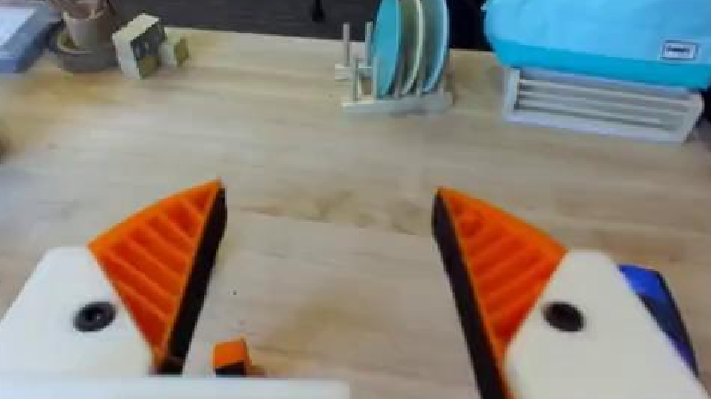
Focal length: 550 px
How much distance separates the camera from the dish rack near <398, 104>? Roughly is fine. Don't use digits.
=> six hundred thirty-three millimetres
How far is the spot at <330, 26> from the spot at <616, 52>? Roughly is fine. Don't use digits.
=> two thousand eighty millimetres
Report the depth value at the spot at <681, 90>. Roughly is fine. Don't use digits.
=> five hundred seventy-nine millimetres
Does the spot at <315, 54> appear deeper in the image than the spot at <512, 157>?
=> yes
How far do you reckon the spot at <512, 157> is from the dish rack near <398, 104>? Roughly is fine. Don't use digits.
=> one hundred thirty-nine millimetres
